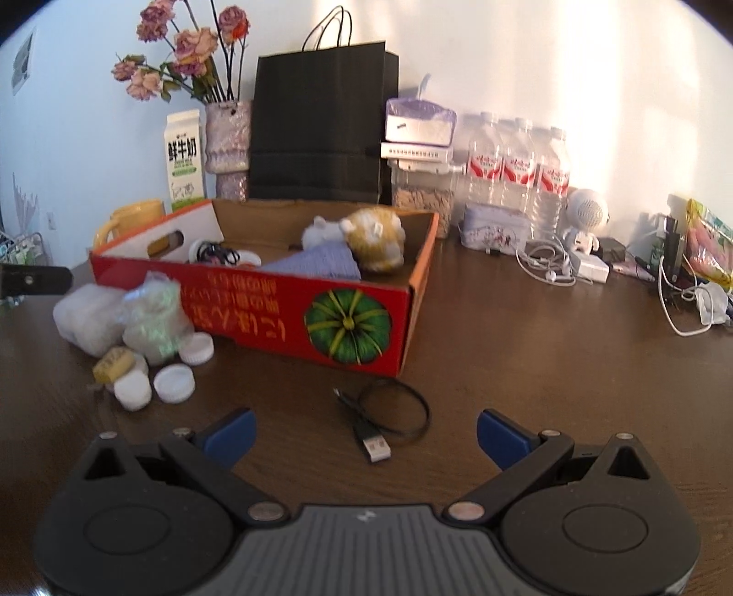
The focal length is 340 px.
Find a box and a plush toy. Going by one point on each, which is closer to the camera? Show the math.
Box: pixel (263, 311), depth ≈ 23.3 cm
Plush toy: pixel (372, 232), depth ≈ 30.7 cm
Depths: 23.3 < 30.7
Closer to the camera: box
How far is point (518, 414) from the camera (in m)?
0.21
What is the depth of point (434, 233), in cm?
30.6
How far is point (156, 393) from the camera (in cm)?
20.7
